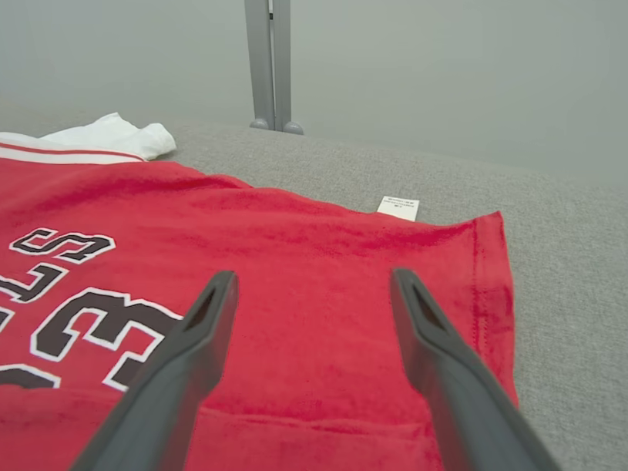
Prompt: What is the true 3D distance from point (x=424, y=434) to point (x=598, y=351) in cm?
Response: 11

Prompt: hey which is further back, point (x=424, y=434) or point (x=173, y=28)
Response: point (x=173, y=28)

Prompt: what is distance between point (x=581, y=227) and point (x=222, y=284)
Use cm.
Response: 28

